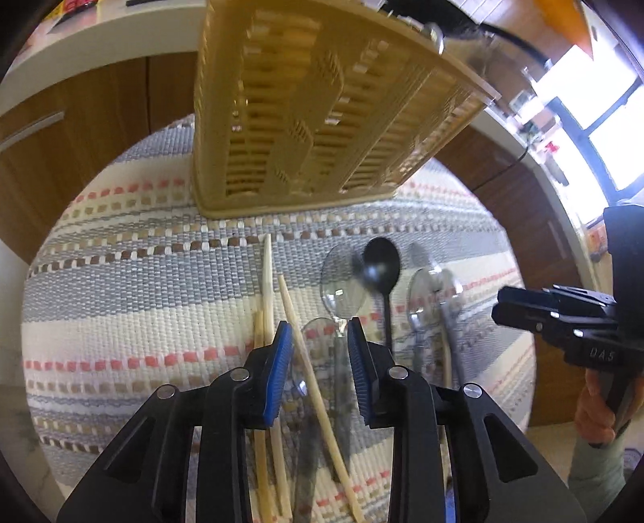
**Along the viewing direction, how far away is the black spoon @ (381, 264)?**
18.2 centimetres

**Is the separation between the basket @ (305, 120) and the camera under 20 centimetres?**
Yes

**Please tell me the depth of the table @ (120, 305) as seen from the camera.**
11.4 centimetres

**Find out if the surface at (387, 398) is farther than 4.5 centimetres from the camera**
Yes

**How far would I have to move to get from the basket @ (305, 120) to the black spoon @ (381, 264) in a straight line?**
11.6 centimetres

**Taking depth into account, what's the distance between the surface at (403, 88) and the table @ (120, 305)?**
20.0 centimetres

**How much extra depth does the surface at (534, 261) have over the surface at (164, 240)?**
53.2 centimetres

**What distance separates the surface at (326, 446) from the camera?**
13.0 centimetres

